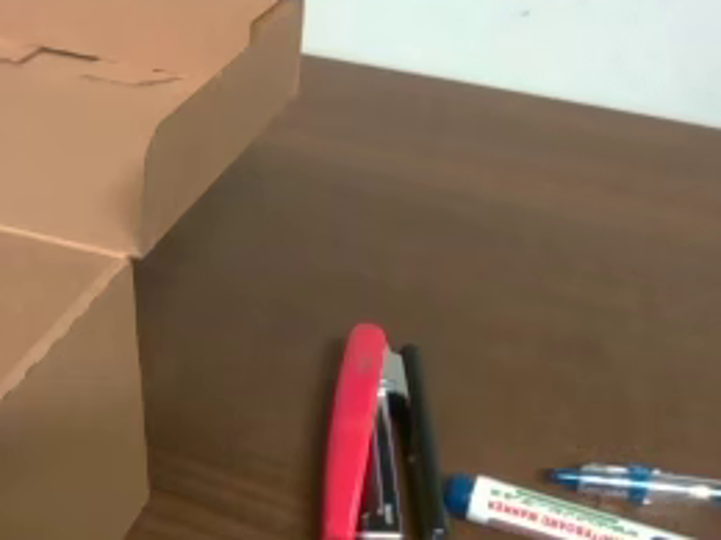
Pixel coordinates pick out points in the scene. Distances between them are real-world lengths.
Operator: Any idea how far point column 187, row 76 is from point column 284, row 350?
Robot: 11.8 cm
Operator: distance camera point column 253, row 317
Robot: 39.2 cm
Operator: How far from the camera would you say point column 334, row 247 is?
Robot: 44.2 cm
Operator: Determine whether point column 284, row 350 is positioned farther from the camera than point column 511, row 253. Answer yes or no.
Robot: No
